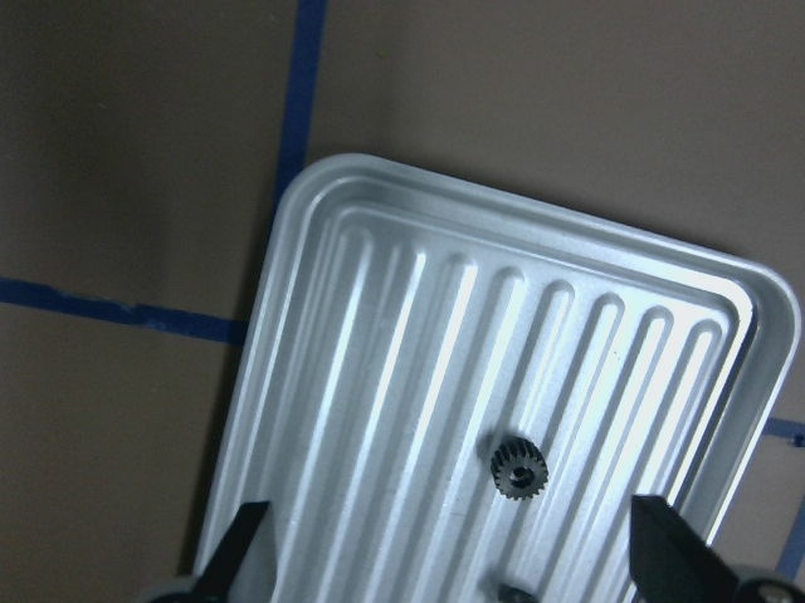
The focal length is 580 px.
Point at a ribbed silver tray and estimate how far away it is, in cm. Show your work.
Position in the image: (440, 317)
Edges: (243, 357), (733, 489)
Apparent size = sqrt((733 - 243)**2 + (489 - 357)**2) = 507 px
Physical size ~ 19.7 cm
Distance = focal length * physical size / apparent size = 580 * 19.7 / 507 = 22.5 cm
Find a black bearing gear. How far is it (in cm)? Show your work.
Position in the image: (518, 467)
Edges: (504, 441), (532, 496)
Apparent size = sqrt((532 - 504)**2 + (496 - 441)**2) = 62 px
Physical size ~ 2.3 cm
Distance = focal length * physical size / apparent size = 580 * 2.3 / 62 = 21.5 cm
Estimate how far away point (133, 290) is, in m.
0.219
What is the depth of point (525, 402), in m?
0.229
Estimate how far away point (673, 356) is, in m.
0.225
